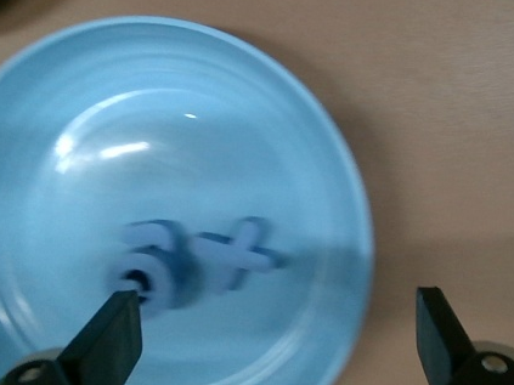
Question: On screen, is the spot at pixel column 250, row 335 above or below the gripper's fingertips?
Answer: below

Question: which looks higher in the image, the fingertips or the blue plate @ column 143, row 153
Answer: the blue plate @ column 143, row 153

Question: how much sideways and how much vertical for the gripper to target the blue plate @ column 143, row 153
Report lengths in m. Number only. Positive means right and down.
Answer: (-0.067, -0.039)

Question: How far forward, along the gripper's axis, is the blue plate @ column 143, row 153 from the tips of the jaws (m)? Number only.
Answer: 0.064

